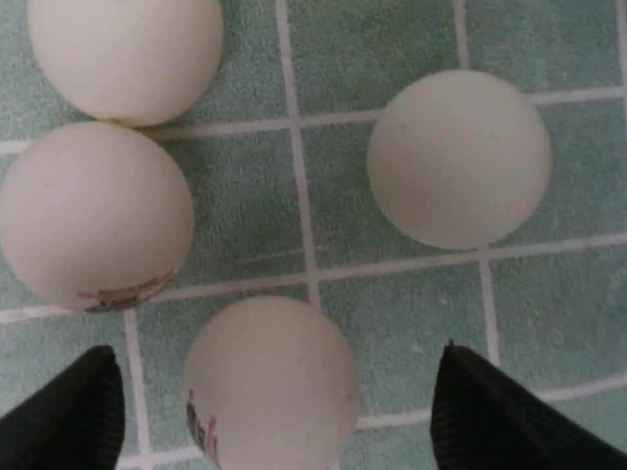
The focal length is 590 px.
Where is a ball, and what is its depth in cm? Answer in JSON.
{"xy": [460, 147], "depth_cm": 12.6}
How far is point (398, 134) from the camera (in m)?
0.13
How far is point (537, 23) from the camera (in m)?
0.16
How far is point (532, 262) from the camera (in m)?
0.16
